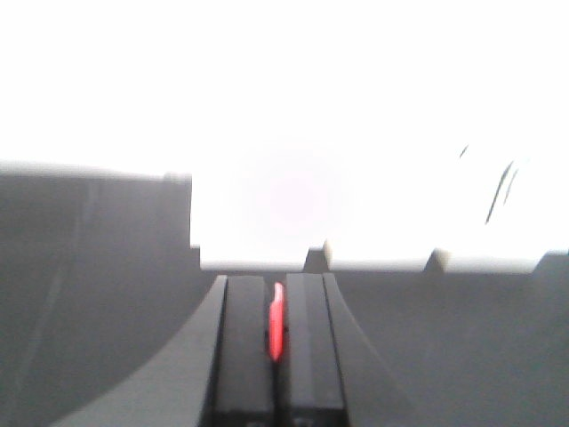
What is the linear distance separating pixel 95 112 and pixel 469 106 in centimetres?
55.7

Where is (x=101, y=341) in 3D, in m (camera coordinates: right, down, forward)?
(-0.164, 0.140, 0.420)

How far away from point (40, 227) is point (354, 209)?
390mm

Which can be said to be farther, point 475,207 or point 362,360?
point 475,207

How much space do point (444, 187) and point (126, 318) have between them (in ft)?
1.262

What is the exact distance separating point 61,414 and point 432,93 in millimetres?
609

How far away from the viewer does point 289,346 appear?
89 mm

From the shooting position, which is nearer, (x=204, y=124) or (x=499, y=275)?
(x=499, y=275)

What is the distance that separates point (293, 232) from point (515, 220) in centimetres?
31.6

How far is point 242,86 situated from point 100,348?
38.2cm

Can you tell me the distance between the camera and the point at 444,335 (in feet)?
1.544

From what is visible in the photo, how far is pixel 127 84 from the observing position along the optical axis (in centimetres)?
60.3

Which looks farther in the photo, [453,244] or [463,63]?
[463,63]

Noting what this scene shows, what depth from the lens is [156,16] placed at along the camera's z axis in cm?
56.3

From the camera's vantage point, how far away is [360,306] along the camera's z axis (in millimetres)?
493

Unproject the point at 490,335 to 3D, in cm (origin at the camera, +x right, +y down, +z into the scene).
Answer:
(23.4, 15.4, 47.8)

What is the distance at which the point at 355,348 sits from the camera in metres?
0.089

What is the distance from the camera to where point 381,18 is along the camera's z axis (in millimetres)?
597

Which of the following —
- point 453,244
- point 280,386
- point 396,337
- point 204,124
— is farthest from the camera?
point 204,124

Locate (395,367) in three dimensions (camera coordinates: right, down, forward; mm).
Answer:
(117, 170, 429)

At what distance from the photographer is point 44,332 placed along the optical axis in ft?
1.380

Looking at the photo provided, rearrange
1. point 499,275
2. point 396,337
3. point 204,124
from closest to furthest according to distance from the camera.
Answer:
1. point 396,337
2. point 499,275
3. point 204,124

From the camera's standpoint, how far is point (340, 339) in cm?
9.0
